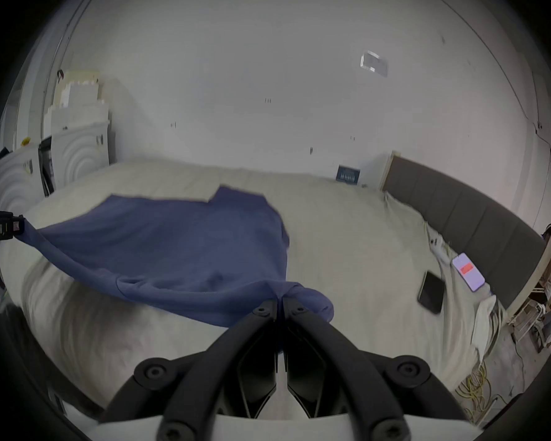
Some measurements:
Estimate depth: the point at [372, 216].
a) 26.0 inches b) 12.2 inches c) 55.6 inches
a
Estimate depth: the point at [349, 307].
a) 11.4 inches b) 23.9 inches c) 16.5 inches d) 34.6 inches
a
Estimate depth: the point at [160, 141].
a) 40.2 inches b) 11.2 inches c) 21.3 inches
a
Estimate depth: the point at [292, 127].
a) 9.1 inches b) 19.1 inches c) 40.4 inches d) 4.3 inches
c
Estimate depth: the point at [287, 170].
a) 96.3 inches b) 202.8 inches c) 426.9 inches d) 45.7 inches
d
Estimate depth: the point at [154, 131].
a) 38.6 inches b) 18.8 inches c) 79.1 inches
a
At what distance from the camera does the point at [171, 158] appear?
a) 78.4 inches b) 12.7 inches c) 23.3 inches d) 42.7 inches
d
